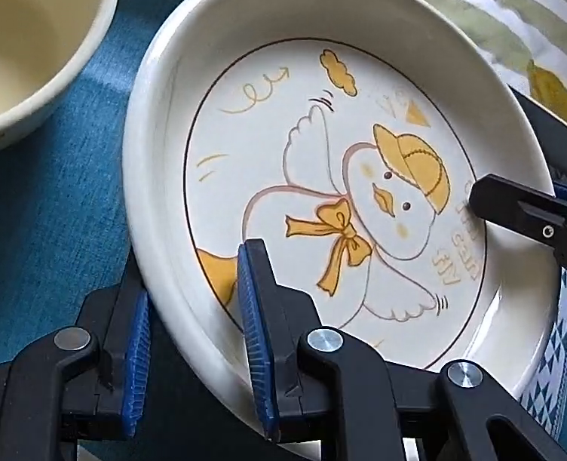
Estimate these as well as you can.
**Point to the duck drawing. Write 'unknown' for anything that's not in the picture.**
(350,155)

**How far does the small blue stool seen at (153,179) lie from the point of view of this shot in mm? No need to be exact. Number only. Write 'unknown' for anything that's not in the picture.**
unknown

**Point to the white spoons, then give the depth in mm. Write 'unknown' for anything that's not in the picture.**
unknown

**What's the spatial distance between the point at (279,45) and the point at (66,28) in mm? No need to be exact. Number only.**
73

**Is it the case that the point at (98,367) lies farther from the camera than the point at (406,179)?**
Nope.

